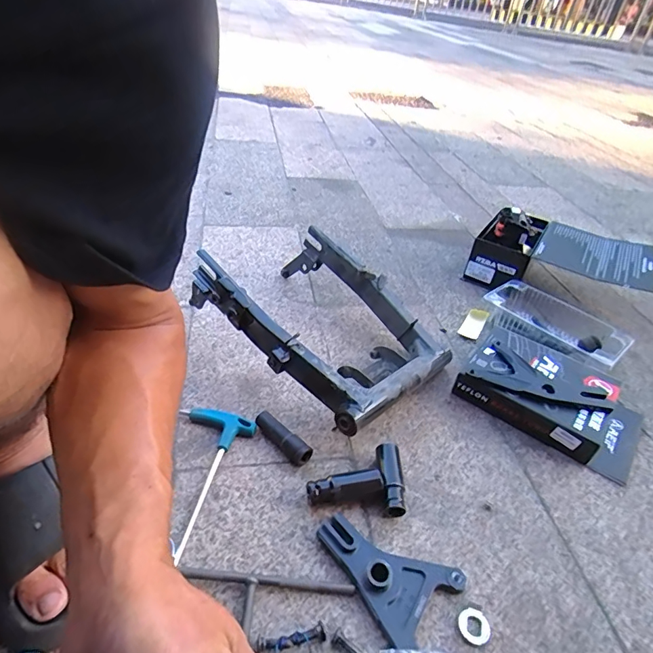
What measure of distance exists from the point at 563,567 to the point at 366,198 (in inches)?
34.41

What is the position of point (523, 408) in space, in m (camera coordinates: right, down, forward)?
(0.245, 0.102, 0.553)

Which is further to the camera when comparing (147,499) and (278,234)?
(278,234)

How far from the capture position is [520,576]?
42.8 cm

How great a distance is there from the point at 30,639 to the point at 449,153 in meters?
1.457

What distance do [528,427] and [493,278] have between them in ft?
1.099

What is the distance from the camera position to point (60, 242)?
0.631ft

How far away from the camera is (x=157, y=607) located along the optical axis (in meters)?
0.195

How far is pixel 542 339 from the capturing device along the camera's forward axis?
0.656m

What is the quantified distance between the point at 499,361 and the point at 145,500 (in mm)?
498

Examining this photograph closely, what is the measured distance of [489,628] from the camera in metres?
0.388

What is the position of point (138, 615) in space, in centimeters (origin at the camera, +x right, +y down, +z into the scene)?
(-8.0, 12.4, 19.1)

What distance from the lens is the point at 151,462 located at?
258 millimetres

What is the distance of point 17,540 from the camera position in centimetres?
36.4

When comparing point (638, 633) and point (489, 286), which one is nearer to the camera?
point (638, 633)

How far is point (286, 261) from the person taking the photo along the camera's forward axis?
843 mm

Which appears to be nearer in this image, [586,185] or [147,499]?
[147,499]

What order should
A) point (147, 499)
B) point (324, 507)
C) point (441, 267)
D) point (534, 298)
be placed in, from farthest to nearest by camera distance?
point (441, 267) > point (534, 298) > point (324, 507) > point (147, 499)

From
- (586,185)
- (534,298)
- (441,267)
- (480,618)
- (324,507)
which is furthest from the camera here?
(586,185)

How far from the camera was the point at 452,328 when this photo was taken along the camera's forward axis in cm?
71.6

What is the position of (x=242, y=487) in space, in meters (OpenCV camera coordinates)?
(-0.089, 0.171, 0.474)

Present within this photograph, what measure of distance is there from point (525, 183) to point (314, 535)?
3.965ft

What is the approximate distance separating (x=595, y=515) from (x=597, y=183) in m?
1.182
